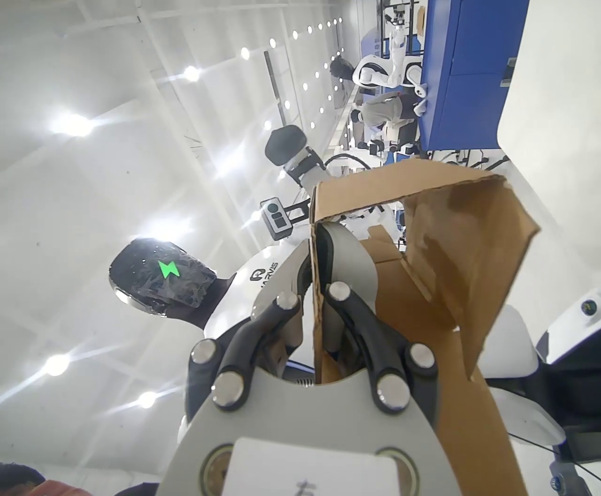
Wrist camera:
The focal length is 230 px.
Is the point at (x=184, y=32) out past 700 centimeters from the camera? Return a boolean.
False

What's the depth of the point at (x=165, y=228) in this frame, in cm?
317.7 centimeters

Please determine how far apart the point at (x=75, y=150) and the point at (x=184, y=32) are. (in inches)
96.4 inches

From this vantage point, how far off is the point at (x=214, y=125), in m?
3.811 meters

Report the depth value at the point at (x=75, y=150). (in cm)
226.0 centimeters

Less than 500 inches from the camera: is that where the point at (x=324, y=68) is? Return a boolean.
True

